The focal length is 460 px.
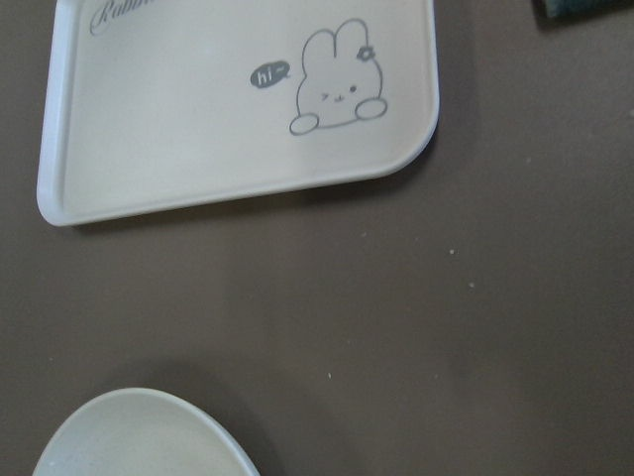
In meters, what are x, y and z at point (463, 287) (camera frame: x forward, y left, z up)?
(0.219, -0.069, -0.024)

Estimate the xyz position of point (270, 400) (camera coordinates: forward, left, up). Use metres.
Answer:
(0.254, 0.026, -0.091)

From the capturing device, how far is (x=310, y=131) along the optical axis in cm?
26.9

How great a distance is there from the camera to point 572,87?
21.2cm

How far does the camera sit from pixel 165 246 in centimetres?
30.6

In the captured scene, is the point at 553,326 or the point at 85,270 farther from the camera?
the point at 85,270

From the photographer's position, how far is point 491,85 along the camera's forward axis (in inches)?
8.98

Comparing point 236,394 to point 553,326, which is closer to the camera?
point 553,326

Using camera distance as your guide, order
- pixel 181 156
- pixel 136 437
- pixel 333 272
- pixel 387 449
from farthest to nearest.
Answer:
pixel 181 156 → pixel 136 437 → pixel 333 272 → pixel 387 449

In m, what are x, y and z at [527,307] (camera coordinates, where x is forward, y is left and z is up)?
(0.206, -0.094, -0.032)

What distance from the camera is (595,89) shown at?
0.207 meters

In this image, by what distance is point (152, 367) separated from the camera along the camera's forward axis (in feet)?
0.968

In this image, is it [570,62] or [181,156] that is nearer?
[570,62]

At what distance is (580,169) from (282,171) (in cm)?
15.5

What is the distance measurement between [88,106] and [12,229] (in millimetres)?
125

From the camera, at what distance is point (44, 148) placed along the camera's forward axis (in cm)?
36.6

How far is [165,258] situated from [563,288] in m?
0.233

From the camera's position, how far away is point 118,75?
35.5 cm

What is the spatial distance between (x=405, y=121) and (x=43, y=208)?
11.08 inches

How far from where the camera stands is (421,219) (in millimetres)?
233

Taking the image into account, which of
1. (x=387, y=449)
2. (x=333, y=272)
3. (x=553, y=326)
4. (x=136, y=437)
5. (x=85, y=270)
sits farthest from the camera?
(x=85, y=270)

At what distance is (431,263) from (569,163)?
0.077 metres

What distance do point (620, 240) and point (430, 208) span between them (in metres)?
0.083
